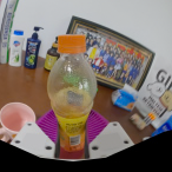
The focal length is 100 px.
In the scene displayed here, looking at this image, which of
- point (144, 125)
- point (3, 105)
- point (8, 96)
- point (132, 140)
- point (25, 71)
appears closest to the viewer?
point (3, 105)

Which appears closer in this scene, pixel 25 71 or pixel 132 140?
pixel 132 140

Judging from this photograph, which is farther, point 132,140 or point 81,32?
point 81,32

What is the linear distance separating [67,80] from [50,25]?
2.257 feet

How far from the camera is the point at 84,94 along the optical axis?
9.0 centimetres

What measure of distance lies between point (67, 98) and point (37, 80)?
45.7 centimetres

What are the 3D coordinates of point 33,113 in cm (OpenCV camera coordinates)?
(-12.4, 7.3, 22.3)

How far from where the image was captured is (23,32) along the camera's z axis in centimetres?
39.8

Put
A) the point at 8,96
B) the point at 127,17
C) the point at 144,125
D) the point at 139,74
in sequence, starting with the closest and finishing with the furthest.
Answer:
the point at 8,96
the point at 144,125
the point at 127,17
the point at 139,74

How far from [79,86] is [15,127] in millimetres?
278

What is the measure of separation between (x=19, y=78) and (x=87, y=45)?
0.44 m

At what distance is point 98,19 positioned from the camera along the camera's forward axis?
0.56 metres

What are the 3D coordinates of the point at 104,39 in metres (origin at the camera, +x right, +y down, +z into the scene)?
(0.119, -0.281, 0.583)

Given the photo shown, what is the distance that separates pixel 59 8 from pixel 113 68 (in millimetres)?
546

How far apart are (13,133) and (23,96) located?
236mm

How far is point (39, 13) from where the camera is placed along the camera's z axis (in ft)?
1.76

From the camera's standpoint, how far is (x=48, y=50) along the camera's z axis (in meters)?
0.53

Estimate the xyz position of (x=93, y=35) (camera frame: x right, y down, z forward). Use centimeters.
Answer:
(5.3, -30.2, 57.5)

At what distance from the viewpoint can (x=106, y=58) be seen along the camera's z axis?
0.62m

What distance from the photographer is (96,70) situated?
65.2 centimetres

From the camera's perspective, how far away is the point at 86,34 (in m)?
0.57

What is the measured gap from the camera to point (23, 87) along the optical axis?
1.301 ft

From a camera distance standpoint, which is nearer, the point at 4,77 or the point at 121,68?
the point at 4,77
